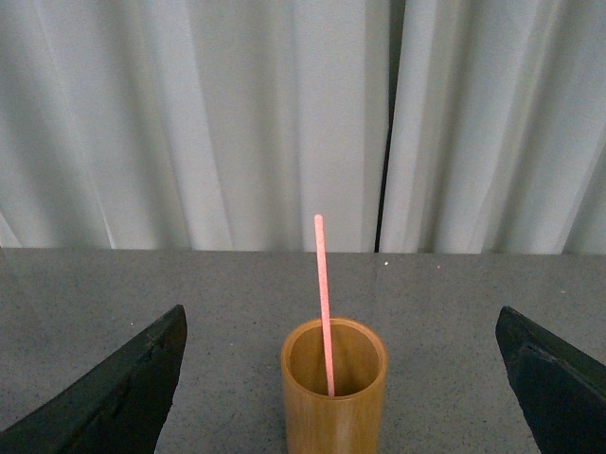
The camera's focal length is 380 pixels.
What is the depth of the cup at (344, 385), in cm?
27.4
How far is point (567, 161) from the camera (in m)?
0.549
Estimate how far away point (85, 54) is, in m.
0.496
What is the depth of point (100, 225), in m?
0.672
